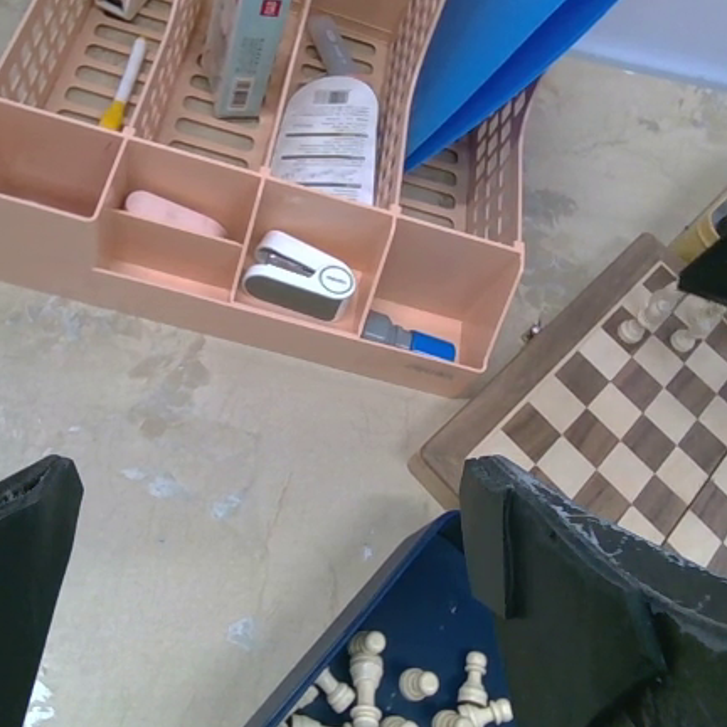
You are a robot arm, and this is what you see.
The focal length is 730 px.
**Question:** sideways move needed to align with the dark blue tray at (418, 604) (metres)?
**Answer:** Right 0.066 m

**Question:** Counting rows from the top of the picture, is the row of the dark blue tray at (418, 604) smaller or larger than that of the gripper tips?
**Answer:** Larger

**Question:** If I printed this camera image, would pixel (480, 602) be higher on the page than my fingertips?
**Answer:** No

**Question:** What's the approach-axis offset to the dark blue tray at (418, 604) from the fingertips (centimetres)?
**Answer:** Around 8.9 cm

